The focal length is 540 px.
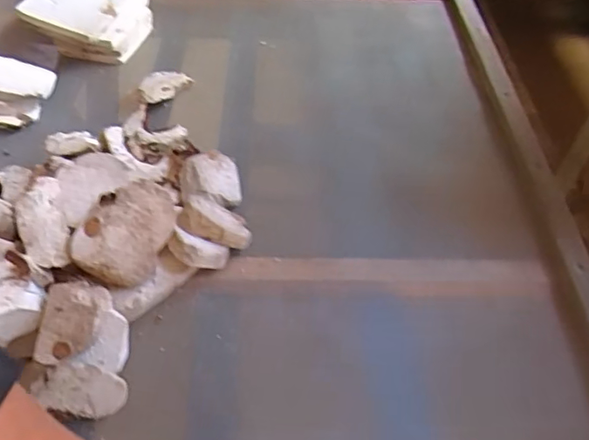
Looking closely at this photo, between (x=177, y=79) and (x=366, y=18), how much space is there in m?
0.293

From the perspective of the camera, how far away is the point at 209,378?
39.8cm

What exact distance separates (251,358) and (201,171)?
18.1 cm

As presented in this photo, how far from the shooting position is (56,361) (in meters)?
0.367

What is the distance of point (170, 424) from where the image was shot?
1.263 feet

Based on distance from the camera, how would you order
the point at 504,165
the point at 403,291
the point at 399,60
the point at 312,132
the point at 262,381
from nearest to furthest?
the point at 262,381, the point at 403,291, the point at 504,165, the point at 312,132, the point at 399,60

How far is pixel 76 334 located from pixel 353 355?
0.663 feet

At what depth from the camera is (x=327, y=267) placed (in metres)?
0.452

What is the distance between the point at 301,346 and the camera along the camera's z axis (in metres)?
0.413

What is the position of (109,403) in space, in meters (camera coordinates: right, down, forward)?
(-0.129, 0.128, 0.374)

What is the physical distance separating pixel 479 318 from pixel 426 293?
4.6 centimetres

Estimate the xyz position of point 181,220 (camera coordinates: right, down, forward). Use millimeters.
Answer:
(-94, 0, 444)

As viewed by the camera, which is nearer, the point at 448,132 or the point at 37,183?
the point at 37,183

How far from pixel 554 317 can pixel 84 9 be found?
59.1 centimetres

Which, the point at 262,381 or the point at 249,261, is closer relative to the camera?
the point at 262,381

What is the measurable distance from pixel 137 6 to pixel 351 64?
0.910ft

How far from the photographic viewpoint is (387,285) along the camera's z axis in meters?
0.447

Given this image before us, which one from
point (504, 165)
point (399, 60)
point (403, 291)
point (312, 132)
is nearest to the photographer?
point (403, 291)

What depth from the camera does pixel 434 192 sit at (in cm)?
58.8

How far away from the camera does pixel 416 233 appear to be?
598mm

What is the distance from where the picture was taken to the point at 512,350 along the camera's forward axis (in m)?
0.413

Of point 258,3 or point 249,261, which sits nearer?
point 249,261

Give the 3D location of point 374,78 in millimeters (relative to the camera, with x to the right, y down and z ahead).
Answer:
(99, -174, 661)
